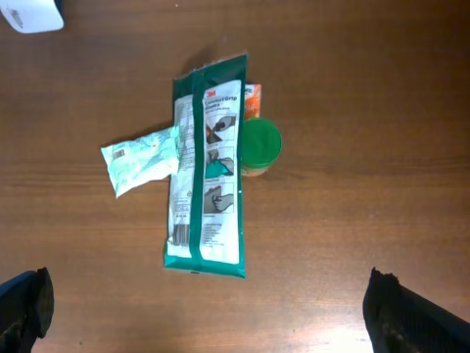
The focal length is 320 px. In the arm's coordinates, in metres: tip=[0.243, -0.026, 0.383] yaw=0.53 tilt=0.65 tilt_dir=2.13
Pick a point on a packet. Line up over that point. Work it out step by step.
Packet: pixel (205, 239)
Spot straight below the gripper: (206, 256)
Gap right in the image ≈ -0.002 m
Gap up in the image ≈ 0.023 m
Image right, in the arm's axes = (cos(yaw), sin(yaw)) = (cos(0.53), sin(0.53)) = (0.863, 0.506)
Image up, in the arm's axes = (-sin(yaw), cos(yaw)) = (-0.506, 0.863)
Move = gap right * image right + gap up * image up = -0.002 * (0.863, 0.506) + 0.023 * (-0.506, 0.863) = (-0.013, 0.019) m
New position = tip + move = (0.243, -0.026) + (-0.013, 0.019) = (0.230, -0.007) m
Length of the move = sqrt((-0.013)^2 + 0.019^2) = 0.023 m
Lined up before moving (within 0.02 m)? 0.023 >= 0.02, so no
